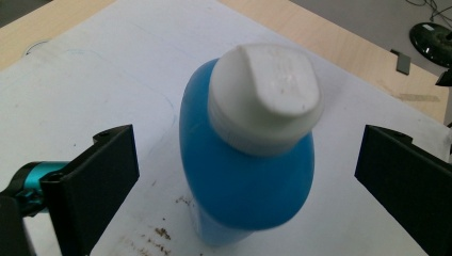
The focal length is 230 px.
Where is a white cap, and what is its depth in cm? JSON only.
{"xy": [265, 108], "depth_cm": 5.2}
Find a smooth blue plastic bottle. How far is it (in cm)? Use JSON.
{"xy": [249, 189], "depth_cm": 7.3}
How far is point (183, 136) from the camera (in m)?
0.083
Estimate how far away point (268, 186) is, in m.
0.073
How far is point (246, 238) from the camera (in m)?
0.218
